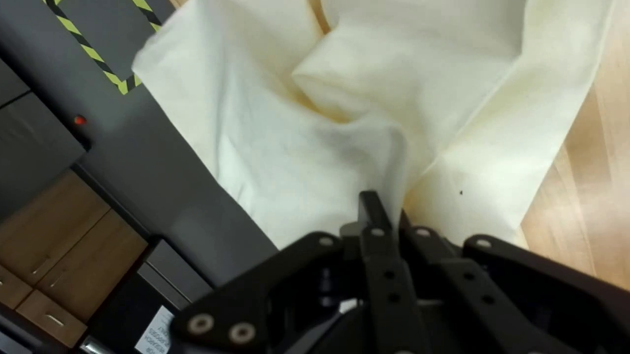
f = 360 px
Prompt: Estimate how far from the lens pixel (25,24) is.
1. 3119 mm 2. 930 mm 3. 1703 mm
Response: 3.

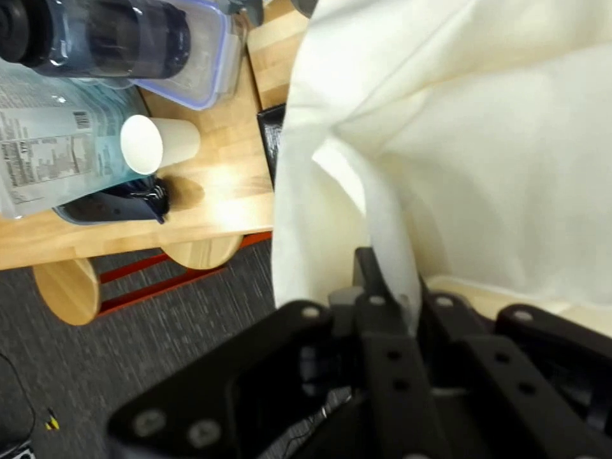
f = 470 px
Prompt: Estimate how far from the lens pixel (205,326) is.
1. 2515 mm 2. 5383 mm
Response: 1.

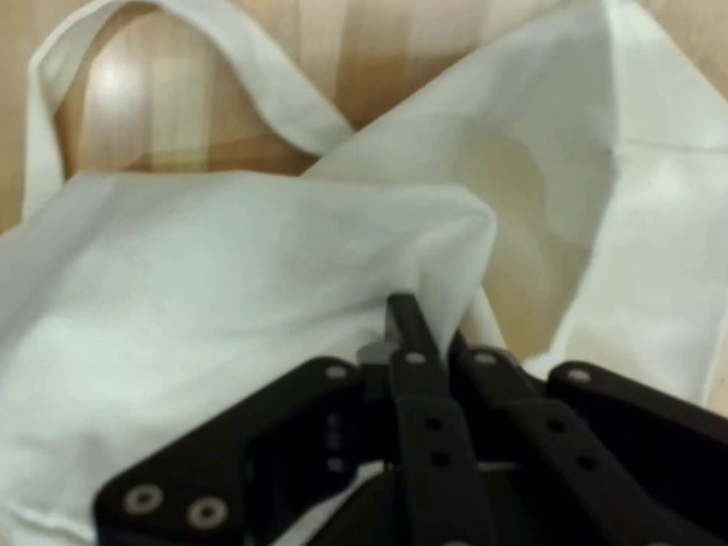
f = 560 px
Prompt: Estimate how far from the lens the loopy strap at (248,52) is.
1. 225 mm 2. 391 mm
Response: 1.

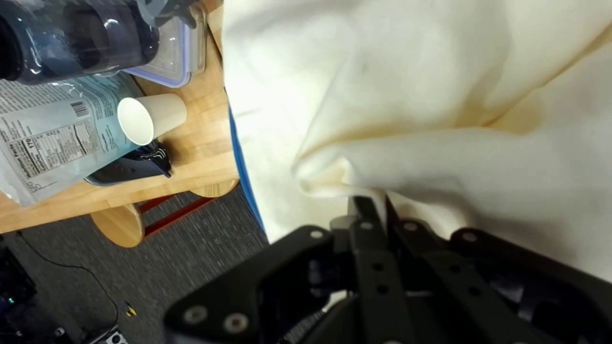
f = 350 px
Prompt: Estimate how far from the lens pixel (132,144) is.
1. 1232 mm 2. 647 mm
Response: 2.

